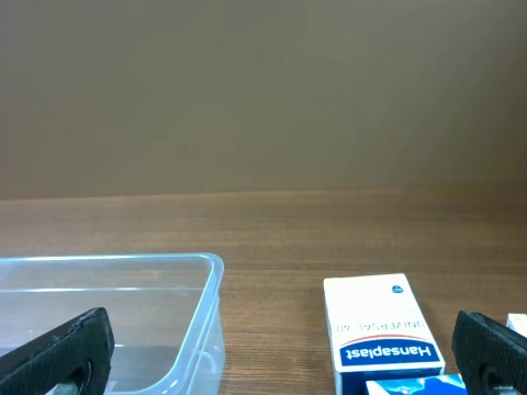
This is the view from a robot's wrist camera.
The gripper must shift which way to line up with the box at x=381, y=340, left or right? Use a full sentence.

The lateral correction needed for the box at x=381, y=340 is to the right.

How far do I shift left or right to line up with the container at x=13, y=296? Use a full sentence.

The horizontal offset in the image from the tool tip to the container is 253 millimeters left.

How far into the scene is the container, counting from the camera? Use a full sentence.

The estimated depth of the container from the camera is 319 millimeters.

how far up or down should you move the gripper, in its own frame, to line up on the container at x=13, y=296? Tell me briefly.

Go 144 millimeters down.

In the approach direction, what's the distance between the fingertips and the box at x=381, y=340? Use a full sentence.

The along-axis distance from the fingertips to the box at x=381, y=340 works out to 136 millimeters.

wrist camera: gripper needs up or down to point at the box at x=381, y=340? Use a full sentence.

To point right at the box at x=381, y=340, the image-frame shift for the gripper is down.

